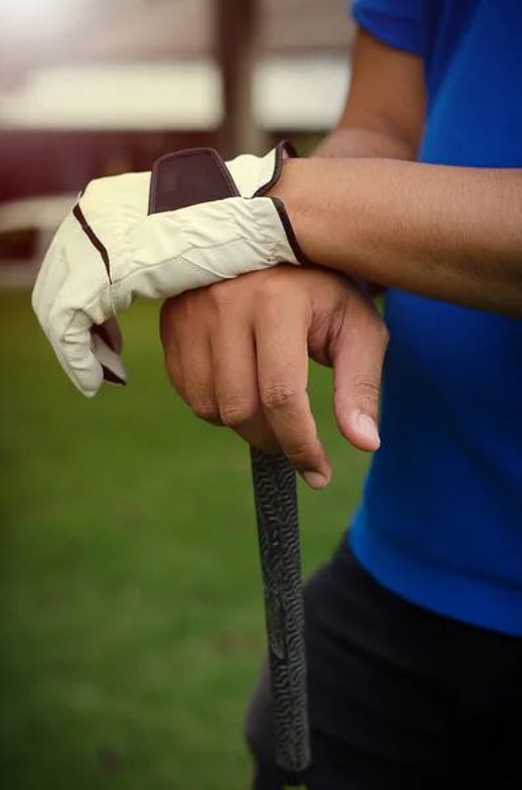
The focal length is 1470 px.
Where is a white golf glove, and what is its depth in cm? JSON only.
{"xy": [151, 257], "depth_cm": 81.3}
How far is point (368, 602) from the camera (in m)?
1.063
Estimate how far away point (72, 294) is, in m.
0.826
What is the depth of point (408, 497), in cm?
102.0
